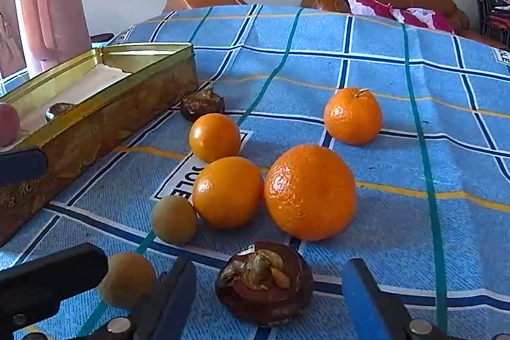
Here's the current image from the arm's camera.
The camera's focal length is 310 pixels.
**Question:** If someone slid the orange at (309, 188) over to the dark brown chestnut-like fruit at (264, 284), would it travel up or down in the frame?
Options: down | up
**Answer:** down

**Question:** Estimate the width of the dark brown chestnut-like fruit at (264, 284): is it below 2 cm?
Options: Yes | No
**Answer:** No

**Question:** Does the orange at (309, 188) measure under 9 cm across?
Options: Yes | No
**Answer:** Yes

